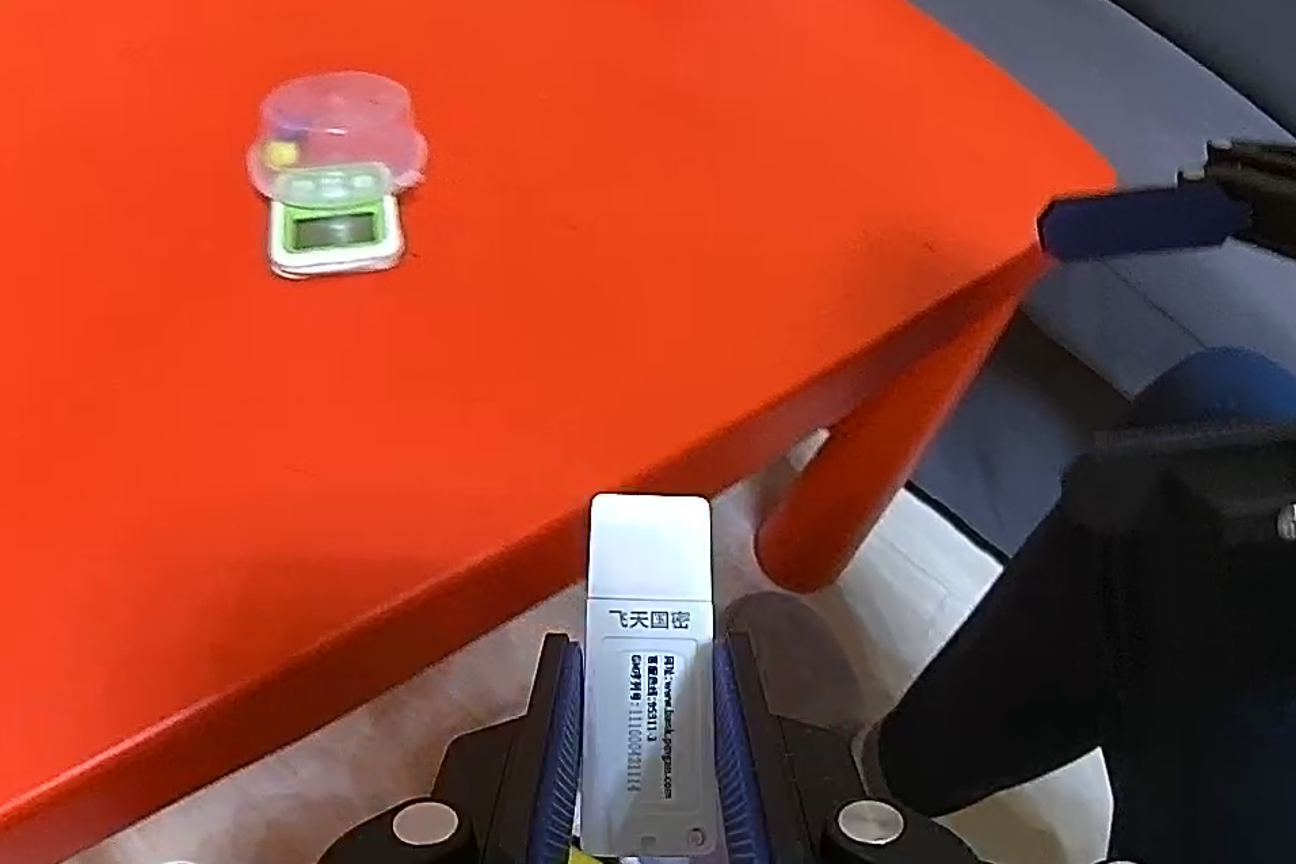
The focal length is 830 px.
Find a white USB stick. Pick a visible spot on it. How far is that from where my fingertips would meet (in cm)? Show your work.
Where the fingertips would meet: at (646, 677), depth ≈ 13.1 cm
White USB stick: at (650, 799), depth ≈ 11.5 cm
Forward = object depth - fingertip depth = 11.5 - 13.1 = -1.6 cm
Right of the fingertips ≈ 0.0 cm
Down from the fingertips ≈ 1.5 cm
Total distance = √(forward² + right² + down²) = √((-1.6)² + 0.0² + 1.5²) = 2.2 cm
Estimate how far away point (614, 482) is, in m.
0.214
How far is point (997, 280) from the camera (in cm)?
32.0
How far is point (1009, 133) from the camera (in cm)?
38.6
